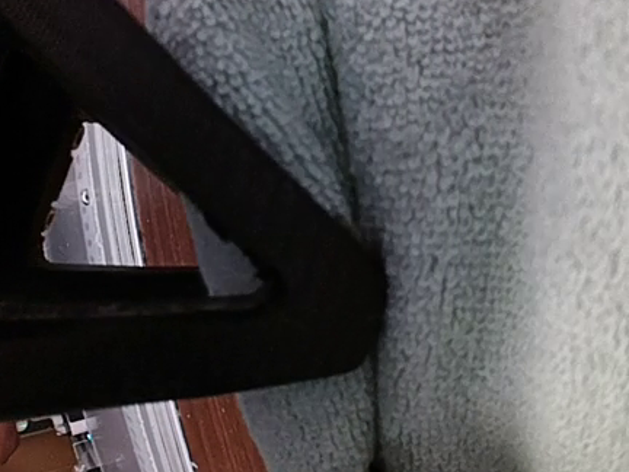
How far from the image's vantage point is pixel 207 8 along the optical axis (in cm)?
6.0

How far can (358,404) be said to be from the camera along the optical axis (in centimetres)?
7.5

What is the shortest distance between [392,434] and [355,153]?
0.150 ft

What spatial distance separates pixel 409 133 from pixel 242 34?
2.8cm

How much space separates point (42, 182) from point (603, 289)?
100 millimetres

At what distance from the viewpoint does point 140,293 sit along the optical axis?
97 mm

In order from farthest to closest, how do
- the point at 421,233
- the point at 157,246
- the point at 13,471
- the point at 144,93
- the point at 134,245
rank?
the point at 13,471, the point at 134,245, the point at 157,246, the point at 421,233, the point at 144,93

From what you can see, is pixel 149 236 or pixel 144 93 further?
pixel 149 236

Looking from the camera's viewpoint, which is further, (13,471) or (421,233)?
(13,471)

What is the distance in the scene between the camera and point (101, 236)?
0.274 meters

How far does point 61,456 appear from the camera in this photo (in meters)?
2.348

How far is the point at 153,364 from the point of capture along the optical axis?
0.053 m

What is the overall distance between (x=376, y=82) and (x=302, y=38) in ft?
0.041

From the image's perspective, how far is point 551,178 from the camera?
58 millimetres

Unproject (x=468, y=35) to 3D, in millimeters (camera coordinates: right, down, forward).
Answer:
(21, -28, 63)

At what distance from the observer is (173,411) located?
0.738ft

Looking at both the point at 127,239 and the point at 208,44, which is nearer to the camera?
the point at 208,44

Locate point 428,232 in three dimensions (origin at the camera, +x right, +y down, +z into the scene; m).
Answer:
(0.017, 0.000, 0.071)

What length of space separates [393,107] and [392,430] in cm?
5.1

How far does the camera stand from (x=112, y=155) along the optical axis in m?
0.232

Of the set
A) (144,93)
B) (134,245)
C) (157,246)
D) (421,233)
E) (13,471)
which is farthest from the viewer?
(13,471)

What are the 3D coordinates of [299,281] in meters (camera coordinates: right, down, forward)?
(-0.002, 0.006, 0.061)
